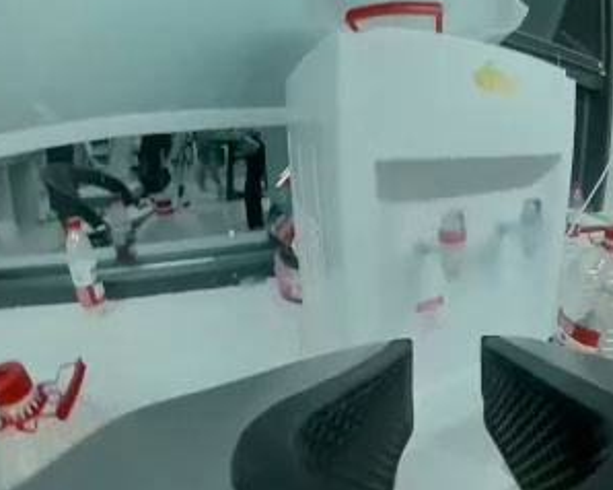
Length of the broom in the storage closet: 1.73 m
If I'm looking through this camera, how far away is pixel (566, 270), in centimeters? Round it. 68 cm.
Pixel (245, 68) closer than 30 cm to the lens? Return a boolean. False
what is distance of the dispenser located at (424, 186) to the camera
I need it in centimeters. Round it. 26 cm.
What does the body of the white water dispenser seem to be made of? It seems to be made of plastic.
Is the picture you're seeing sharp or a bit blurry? A bit blurry
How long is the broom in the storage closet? 1.73 m
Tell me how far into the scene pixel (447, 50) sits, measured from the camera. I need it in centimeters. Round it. 20 cm.
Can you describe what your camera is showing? Your gripper's dark jaws are in front of a white water dispenser on a white surface, with bottles that have red caps or labels around it and a reflective panel behind.
